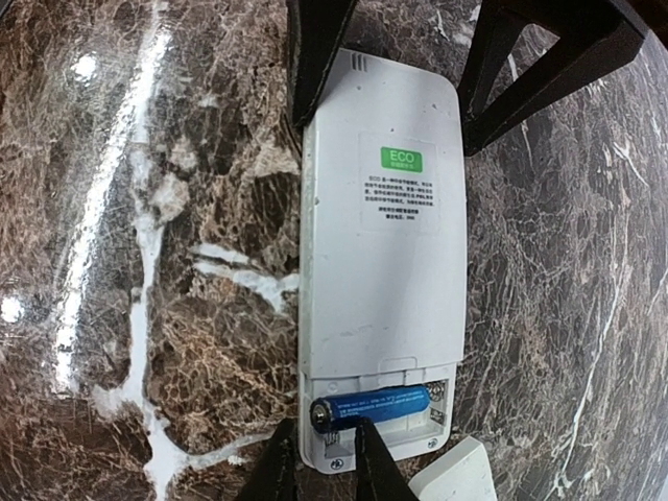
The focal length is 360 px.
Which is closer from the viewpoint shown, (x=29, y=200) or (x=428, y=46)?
(x=29, y=200)

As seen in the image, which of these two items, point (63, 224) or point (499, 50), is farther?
point (499, 50)

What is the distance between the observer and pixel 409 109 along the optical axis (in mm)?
108

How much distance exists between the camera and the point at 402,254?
0.104 meters

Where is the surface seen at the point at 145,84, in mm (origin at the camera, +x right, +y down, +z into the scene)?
(-58, -55, 98)

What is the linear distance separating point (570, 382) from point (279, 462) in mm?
174

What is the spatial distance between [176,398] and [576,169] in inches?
8.77

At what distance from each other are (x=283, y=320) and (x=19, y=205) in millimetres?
94

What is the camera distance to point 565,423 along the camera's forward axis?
15.7 cm

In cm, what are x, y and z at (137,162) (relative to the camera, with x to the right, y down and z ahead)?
(-5.7, -2.7, 9.7)

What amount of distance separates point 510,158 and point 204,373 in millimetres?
154

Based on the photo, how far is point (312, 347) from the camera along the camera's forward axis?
95 mm

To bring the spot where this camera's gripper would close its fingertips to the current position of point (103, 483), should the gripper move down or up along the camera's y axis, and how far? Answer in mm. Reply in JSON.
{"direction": "down", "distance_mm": 25}

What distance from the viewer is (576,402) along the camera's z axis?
16.1 cm

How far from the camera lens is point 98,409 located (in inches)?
3.47

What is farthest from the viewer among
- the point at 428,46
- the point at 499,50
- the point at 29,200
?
the point at 428,46

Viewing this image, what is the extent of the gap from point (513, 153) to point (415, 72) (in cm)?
7.0

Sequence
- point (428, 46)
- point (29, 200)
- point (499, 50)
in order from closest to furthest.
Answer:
point (29, 200), point (499, 50), point (428, 46)

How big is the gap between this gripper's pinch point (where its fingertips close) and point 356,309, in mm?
37

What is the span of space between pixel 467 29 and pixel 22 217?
203 mm

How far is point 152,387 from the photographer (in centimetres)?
9.5

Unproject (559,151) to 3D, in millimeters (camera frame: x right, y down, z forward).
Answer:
(129, -55, 162)

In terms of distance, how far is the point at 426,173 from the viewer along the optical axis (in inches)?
4.27

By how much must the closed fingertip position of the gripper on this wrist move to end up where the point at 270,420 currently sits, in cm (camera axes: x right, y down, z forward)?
(-1.8, 0.3, 1.3)

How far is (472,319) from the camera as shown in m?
0.134

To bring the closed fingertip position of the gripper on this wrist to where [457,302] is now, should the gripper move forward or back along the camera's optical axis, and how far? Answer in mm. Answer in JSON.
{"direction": "forward", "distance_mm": 17}
